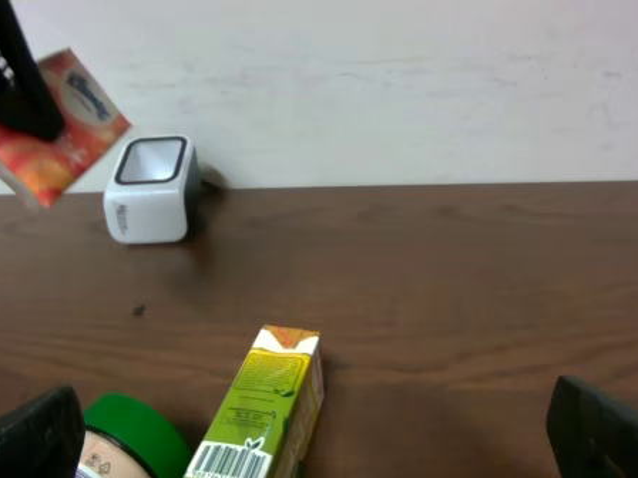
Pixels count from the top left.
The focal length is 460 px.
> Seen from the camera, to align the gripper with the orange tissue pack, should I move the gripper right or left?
Left.
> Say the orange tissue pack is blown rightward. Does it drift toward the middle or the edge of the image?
The middle.
